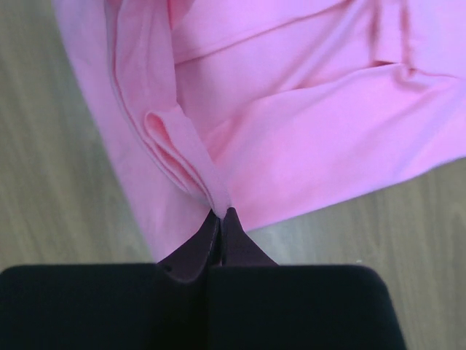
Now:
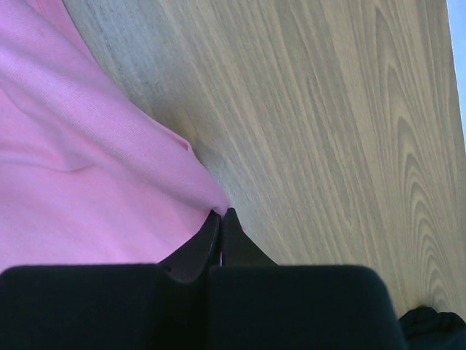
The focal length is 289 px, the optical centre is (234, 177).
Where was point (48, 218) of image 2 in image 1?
[308, 130]
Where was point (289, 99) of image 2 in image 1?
out of view
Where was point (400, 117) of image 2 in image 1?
out of view
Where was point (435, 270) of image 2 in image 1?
out of view
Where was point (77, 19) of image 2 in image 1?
out of view
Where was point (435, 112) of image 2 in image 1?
out of view
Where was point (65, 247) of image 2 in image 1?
[312, 160]
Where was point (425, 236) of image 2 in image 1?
out of view
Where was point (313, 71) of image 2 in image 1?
out of view
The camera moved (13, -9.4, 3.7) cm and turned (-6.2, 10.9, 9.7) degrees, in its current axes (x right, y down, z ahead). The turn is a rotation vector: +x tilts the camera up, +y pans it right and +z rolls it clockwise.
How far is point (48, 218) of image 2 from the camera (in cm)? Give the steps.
Match in image 1: (308, 130)
Lens distortion: small
Without the rotation = (308, 130) rotated by (6.2, -10.9, -9.7) degrees = (241, 92)
Parallax in x = 241 − 48 = 193 px
Pixels from centre = 241 − 234 = 7 px
Depth = (focal length × move right − pixels from centre × move ahead) ÷ parallax = (289 × 13 − 7 × 3.7) ÷ 193 = (3757 − 25.9) ÷ 193 = 3731.1 ÷ 193 = 19.3 cm
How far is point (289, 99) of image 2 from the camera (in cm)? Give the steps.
Match in image 1: out of view, so can't triangulate
Depth ≈ 22.1 cm
